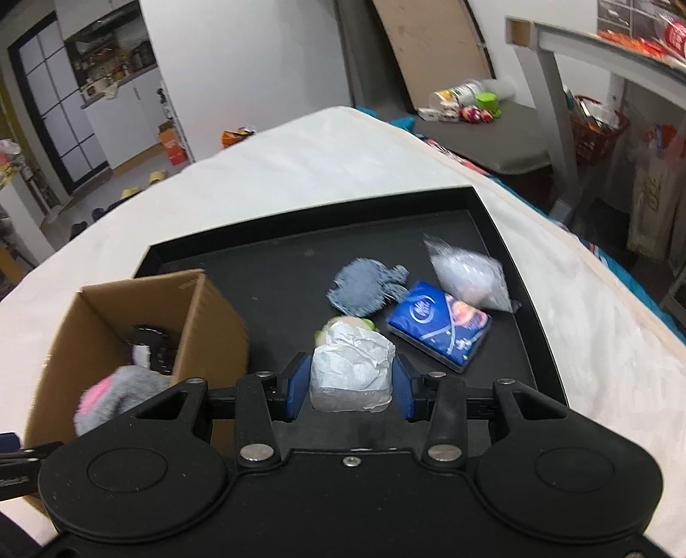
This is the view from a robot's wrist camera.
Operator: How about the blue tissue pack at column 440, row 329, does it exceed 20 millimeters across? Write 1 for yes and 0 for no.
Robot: 1
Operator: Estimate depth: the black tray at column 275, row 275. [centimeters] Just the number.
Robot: 32.7
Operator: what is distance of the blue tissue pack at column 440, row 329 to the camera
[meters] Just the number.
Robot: 0.236
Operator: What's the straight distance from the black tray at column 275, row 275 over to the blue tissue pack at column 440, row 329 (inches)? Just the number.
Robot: 7.0
